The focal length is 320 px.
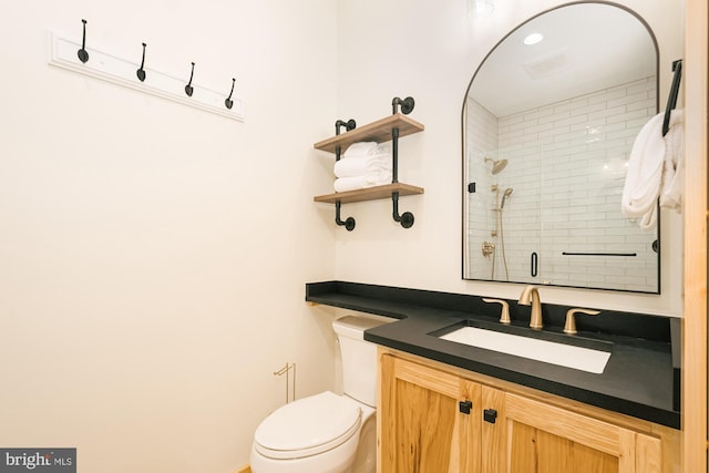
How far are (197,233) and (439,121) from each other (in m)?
1.29

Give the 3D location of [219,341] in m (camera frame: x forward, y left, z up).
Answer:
(1.52, 0.65, -0.50)

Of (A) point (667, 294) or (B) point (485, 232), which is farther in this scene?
(B) point (485, 232)

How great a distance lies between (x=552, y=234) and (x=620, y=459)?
78 centimetres

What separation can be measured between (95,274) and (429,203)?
1464 millimetres

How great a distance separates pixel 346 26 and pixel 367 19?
183mm

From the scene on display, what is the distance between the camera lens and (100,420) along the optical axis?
1197 mm

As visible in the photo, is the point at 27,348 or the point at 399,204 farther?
the point at 399,204

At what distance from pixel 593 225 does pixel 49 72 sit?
2011 millimetres

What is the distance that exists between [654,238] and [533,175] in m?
0.45

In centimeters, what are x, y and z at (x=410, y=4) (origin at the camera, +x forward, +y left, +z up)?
(171, -30, 125)

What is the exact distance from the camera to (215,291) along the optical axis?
4.95 feet

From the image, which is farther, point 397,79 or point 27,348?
point 397,79

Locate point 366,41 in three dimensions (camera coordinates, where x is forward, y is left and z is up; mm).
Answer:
(1916, -70, 1177)

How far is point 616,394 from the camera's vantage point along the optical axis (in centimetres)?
70

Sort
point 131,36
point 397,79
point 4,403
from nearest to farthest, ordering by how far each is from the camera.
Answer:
point 4,403, point 131,36, point 397,79

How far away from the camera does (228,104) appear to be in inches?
60.7

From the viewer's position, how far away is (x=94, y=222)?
119 centimetres

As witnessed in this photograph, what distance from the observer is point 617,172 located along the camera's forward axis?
1116 mm

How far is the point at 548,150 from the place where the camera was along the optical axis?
4.18 feet

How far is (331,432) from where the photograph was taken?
50.8 inches

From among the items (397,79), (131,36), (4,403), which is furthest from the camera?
(397,79)

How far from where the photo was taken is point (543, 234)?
1291 mm
